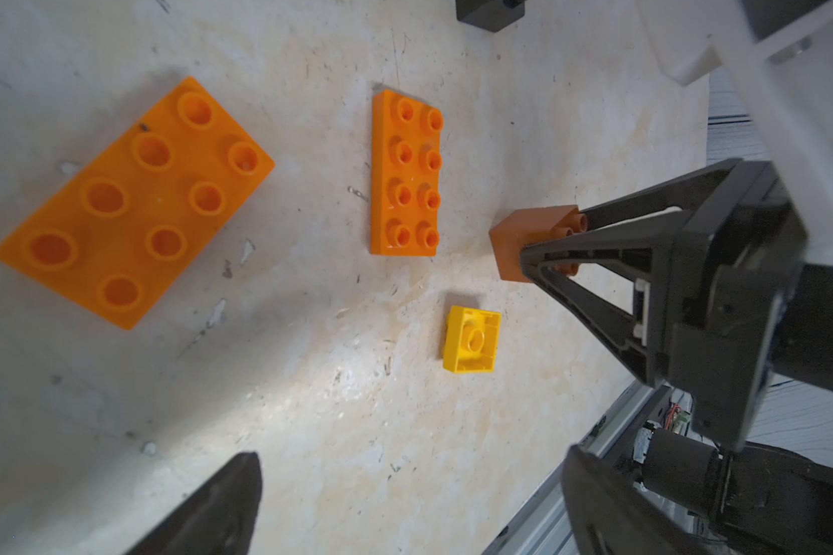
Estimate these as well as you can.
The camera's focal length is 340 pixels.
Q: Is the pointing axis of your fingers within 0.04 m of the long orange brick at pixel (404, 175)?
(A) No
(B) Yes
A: (A)
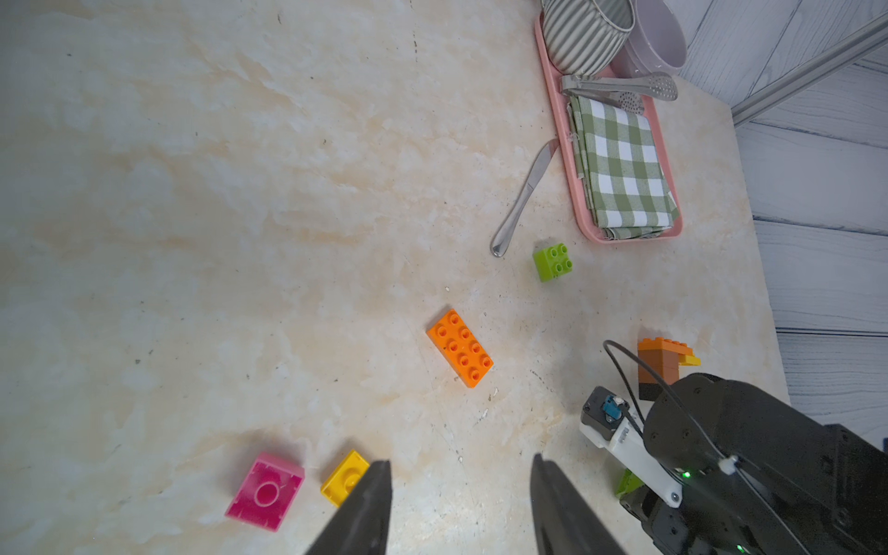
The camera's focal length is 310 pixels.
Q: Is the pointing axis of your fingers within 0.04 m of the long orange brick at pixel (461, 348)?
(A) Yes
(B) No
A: (B)
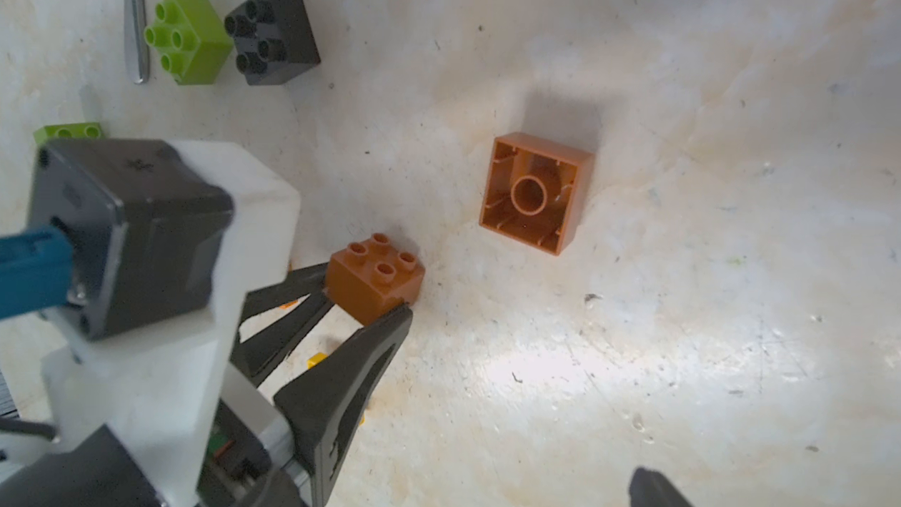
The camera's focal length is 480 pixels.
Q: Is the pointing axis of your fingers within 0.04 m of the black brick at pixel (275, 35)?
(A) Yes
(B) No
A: (B)
